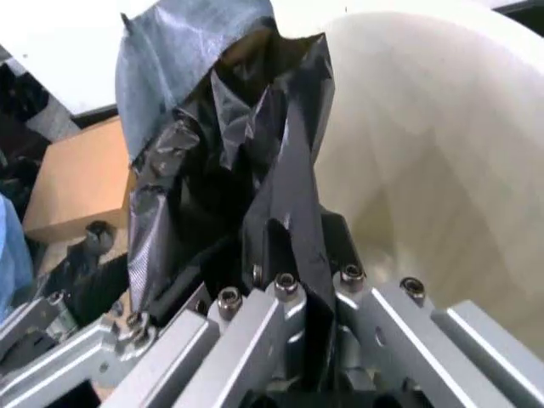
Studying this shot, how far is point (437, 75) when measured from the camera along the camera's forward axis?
0.642 feet

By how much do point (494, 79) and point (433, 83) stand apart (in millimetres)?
37

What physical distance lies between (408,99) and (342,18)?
7.1cm

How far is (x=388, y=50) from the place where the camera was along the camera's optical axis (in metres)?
0.204

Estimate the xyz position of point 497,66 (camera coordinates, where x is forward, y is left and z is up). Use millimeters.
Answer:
(166, -141, 65)

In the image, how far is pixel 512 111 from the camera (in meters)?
0.169

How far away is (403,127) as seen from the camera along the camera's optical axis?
9.34 inches

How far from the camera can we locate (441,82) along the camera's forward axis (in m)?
0.197

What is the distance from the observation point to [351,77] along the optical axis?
0.230 metres

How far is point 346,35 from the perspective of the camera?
0.693 ft

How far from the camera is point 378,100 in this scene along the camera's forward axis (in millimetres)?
234

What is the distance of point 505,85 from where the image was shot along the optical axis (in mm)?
167

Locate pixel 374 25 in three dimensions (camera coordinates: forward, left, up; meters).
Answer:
(0.199, -0.078, 0.099)

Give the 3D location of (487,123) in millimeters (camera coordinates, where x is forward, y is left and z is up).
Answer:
(187, -152, 44)
